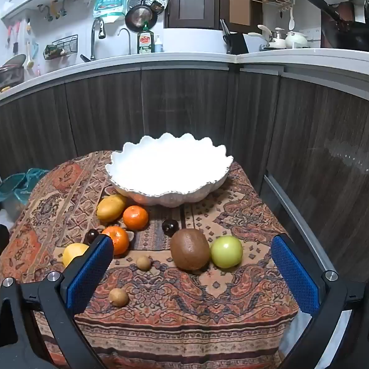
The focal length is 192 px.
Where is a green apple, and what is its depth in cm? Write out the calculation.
Pixel: (226, 251)
Edges: (210, 255), (243, 248)
Size in the image = sqrt((243 - 210)^2 + (255 - 248)^2) = 34 px
Real size ≈ 4.6 cm
Depth = focal length * real size / size in the image = 192 * 4.6 / 34 = 26.0 cm
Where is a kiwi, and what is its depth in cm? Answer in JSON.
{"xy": [190, 249], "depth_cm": 24.2}
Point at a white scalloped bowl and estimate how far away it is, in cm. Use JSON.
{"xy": [169, 167], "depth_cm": 49.7}
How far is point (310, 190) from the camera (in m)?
0.38
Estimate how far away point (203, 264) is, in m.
0.24
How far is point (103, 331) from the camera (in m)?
0.16
